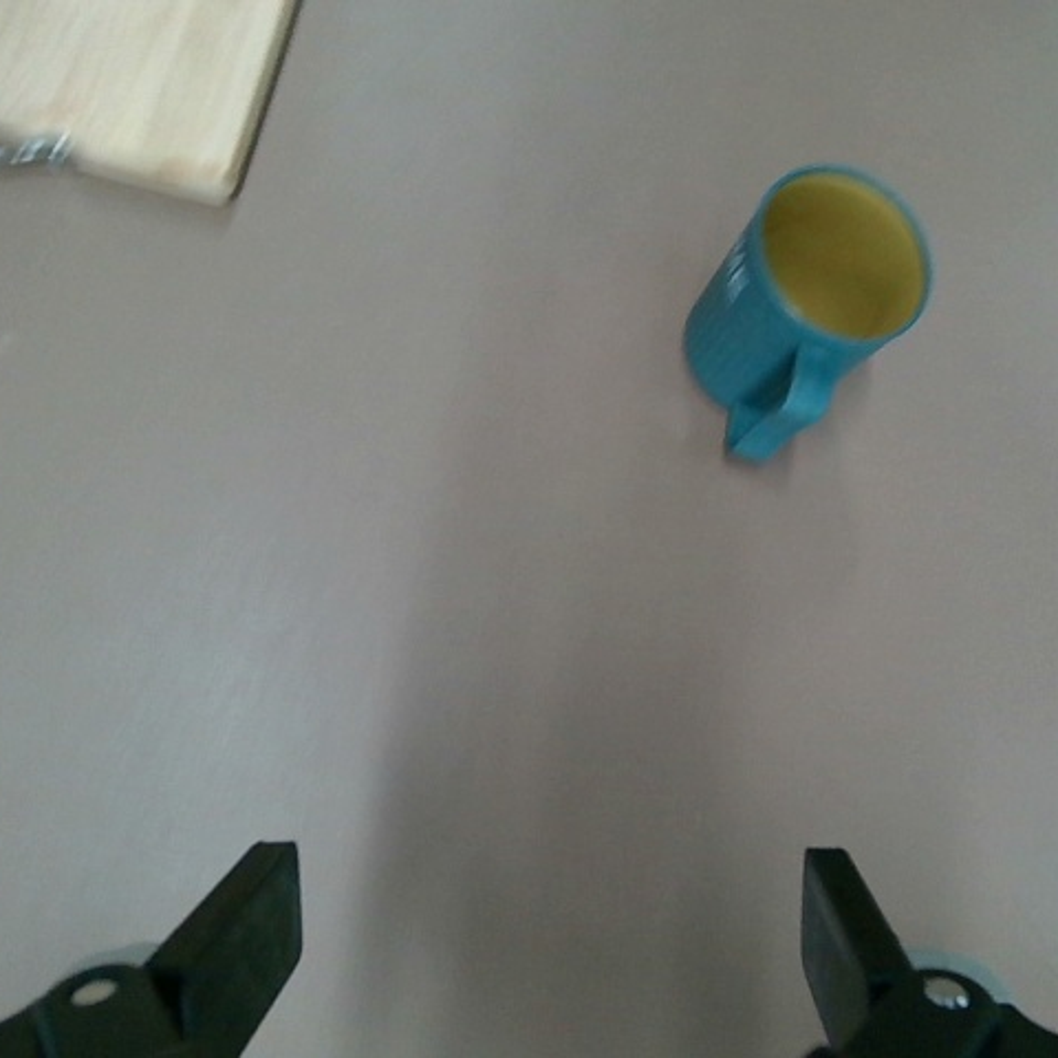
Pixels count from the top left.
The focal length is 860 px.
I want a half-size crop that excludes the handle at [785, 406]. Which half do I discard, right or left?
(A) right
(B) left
(A) right
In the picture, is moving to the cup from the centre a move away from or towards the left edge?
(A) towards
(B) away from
(B) away from
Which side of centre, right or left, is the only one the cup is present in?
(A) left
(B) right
(B) right
